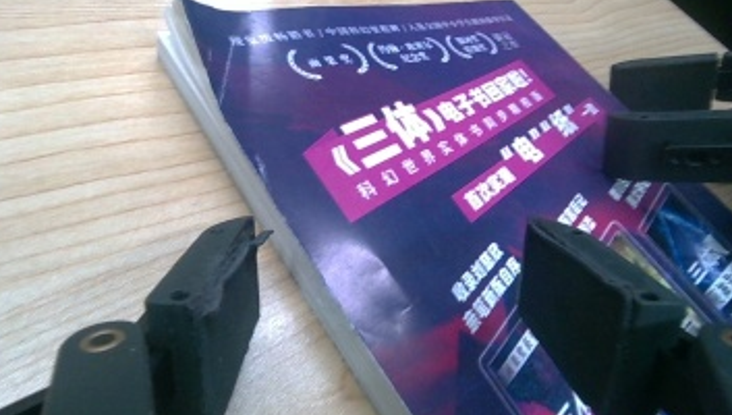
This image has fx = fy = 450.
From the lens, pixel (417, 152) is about 14 centimeters away.
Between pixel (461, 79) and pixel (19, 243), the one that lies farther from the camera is pixel (461, 79).
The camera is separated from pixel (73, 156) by 11 centimeters.
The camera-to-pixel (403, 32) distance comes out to 18 centimeters.
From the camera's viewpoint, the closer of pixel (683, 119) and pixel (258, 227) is pixel (258, 227).
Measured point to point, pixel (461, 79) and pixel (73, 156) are 13 centimeters apart.
